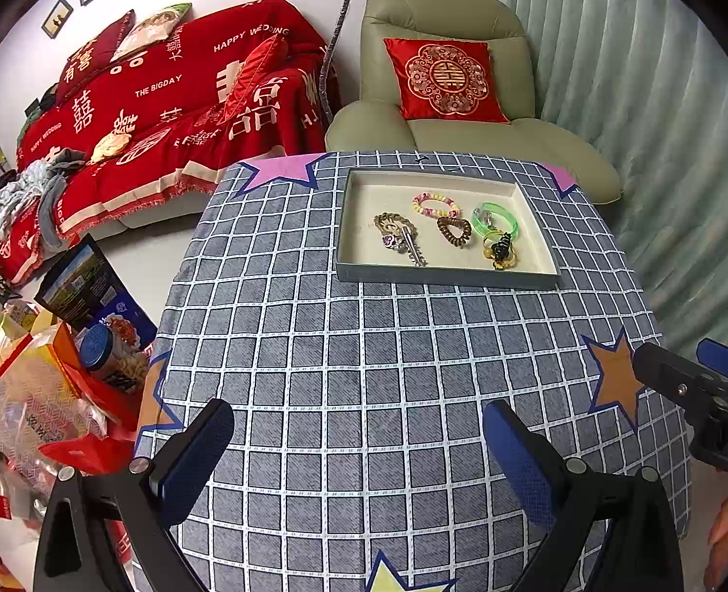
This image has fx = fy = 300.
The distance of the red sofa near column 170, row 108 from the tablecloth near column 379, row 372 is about 1.657 m.
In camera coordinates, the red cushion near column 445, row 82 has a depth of 0.851 m.
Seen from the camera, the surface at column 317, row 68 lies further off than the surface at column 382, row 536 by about 0.822 m.
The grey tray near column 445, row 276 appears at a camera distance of 0.349 m.
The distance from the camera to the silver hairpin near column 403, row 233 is 0.408 m.
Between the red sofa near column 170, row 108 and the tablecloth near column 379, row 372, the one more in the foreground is the tablecloth.
